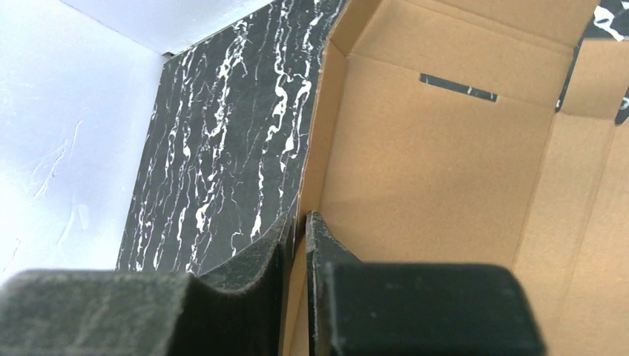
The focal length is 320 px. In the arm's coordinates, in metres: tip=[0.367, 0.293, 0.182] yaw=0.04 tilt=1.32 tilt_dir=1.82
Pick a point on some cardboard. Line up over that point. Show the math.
Cardboard: pixel (452, 177)
Going straight down, the gripper lands at: (427, 257)
Error right in the image ≈ 0.053 m
Error up in the image ≈ 0.029 m
Image right, in the arm's axes = (cos(yaw), sin(yaw)) = (cos(0.04), sin(0.04)) = (0.999, 0.040)
Image up, in the arm's axes = (-sin(yaw), cos(yaw)) = (-0.040, 0.999)
Move = error right · image right + error up · image up = 0.053 · (0.999, 0.040) + 0.029 · (-0.040, 0.999) = (0.052, 0.031) m
Target = tip + move = (0.367, 0.293) + (0.052, 0.031) = (0.419, 0.324) m
Length of the move = √(0.052² + 0.031²) = 0.061 m
Lined up to begin with (within 0.02 m)? 0.061 ≥ 0.02, so no
